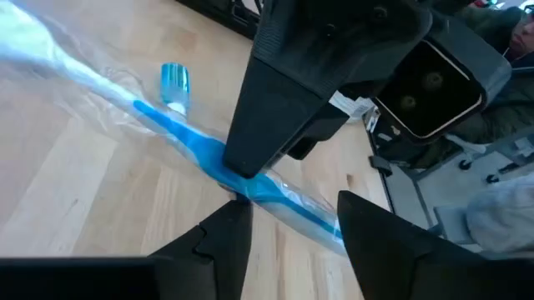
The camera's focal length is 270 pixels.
### Determine the lateral and vertical displacement of the end effector required to align it with the teal toothpaste tube in the gripper's frame.
[1] left: 12.8 centimeters, up: 2.2 centimeters
[2] left: 12.8 centimeters, down: 2.2 centimeters
[3] right: 12.8 centimeters, up: 2.2 centimeters
[4] right: 12.8 centimeters, down: 2.2 centimeters
1

### How far in front of the tool tip does the teal toothpaste tube sit along the approach axis, ignoring sideways offset?
[1] 24.4 centimeters
[2] 11.4 centimeters
1

